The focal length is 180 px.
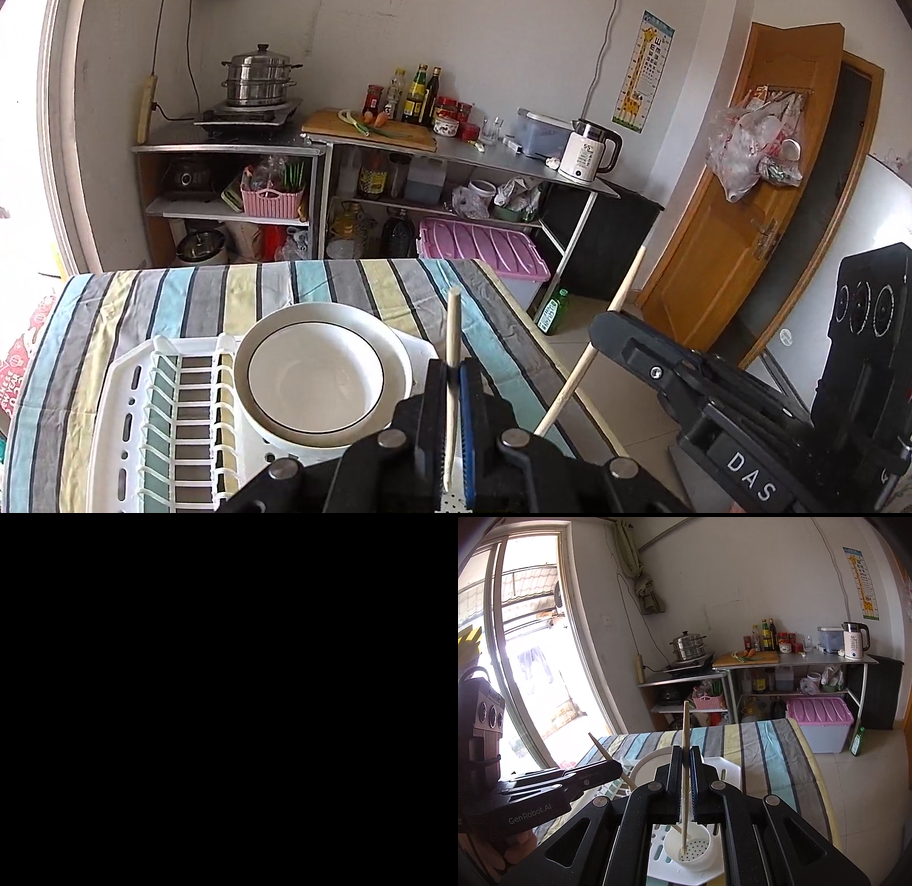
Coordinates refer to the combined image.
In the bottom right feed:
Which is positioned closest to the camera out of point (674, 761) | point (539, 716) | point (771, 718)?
point (674, 761)

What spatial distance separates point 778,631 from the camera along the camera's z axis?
3.751 feet

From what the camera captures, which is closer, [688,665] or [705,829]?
[705,829]

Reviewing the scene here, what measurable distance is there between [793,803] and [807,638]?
4.154 ft

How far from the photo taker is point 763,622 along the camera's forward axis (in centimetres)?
113.5

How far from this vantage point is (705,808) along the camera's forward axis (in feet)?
0.218

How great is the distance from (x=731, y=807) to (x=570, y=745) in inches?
111.32

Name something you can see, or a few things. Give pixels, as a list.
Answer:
- tall window [529,653]

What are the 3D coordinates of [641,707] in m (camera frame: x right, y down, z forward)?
(-0.349, 0.000, 1.423)

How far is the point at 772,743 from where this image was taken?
39.5cm

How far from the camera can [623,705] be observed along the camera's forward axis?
1.266m

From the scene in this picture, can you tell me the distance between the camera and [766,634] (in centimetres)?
116.2

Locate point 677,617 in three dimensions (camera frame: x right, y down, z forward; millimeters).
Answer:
(-59, -823, 1447)

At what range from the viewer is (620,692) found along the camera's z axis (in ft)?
4.057

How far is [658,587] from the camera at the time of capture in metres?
1.353

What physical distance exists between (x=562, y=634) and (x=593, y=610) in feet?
6.088

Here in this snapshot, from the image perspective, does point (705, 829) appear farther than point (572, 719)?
No

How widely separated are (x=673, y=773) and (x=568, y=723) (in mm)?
3802
